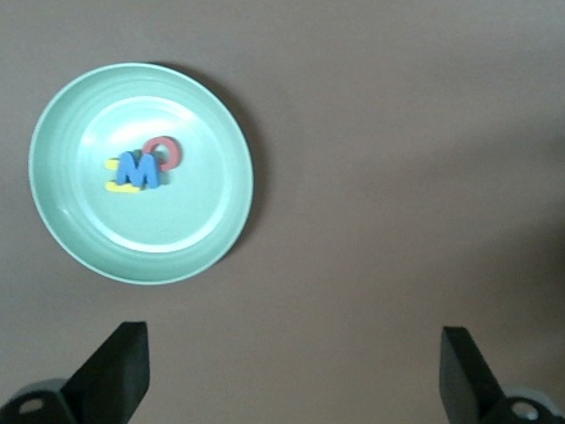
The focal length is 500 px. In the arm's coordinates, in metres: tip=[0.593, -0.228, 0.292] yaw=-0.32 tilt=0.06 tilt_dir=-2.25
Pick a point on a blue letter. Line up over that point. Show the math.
Blue letter: pixel (141, 171)
Spot straight below the gripper: (323, 183)
Error right in the picture ≈ -0.160 m
Error up in the picture ≈ 0.018 m
Picture right, in the arm's axes = (cos(yaw), sin(yaw)) = (cos(-0.32), sin(-0.32)) = (0.949, -0.315)
Picture up, in the arm's axes = (-sin(yaw), cos(yaw)) = (0.315, 0.949)
Move = error right × picture right + error up × picture up = -0.160 × (0.949, -0.315) + 0.018 × (0.315, 0.949) = (-0.146, 0.067) m
New position = tip + move = (0.593, -0.228) + (-0.146, 0.067) = (0.447, -0.161) m
Distance to move = √((-0.146)² + 0.067²) = 0.161 m
Lined up before moving (within 0.02 m)? 0.161 ≥ 0.02, so no
